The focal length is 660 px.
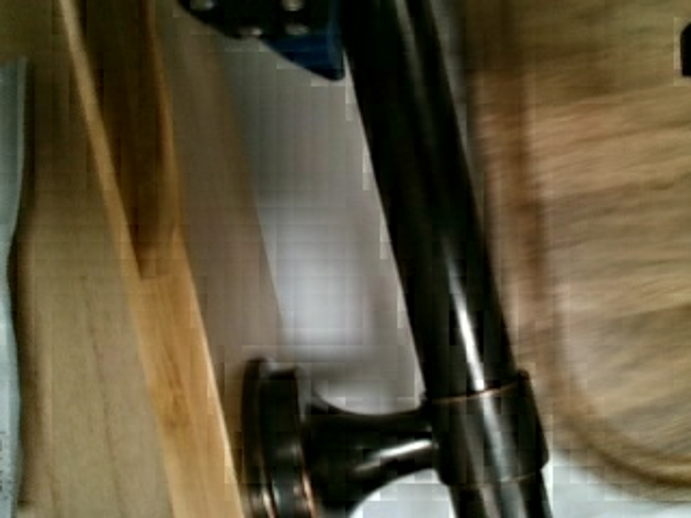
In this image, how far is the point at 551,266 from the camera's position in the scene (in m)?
0.214

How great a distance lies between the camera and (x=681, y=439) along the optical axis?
211 millimetres

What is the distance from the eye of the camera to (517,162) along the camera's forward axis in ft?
0.708

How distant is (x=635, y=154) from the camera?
214 millimetres

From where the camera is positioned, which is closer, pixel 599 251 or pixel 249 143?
pixel 599 251

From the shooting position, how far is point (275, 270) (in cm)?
23.3

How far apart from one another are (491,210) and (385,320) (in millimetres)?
52

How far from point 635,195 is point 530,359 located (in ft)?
0.210

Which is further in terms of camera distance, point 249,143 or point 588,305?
point 249,143

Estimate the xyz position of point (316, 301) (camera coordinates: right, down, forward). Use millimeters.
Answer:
(-10, 15, 232)

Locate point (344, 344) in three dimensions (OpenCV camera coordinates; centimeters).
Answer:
(0.0, 3.0, 23.1)

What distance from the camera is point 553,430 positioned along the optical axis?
0.211 metres

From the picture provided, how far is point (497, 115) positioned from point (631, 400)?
0.102 m

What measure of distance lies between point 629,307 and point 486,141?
71 mm

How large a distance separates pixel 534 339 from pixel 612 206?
0.167 feet

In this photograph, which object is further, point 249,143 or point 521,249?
point 249,143

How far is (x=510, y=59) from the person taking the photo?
0.715 ft

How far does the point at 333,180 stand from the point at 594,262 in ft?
0.302

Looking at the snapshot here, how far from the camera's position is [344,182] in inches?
9.15

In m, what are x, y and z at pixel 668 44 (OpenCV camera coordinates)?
(0.107, -0.071, 0.215)

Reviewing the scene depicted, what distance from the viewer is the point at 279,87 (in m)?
0.235
